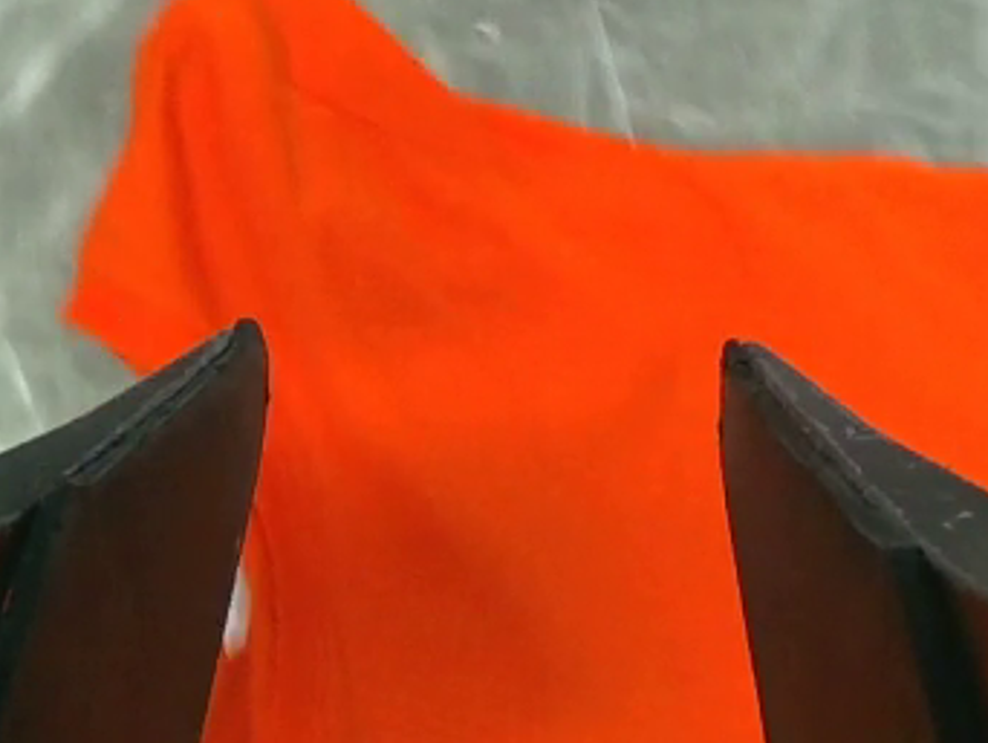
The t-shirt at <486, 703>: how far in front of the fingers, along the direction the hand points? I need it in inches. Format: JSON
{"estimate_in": 1.2}
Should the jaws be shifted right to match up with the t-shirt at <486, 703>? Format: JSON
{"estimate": false}
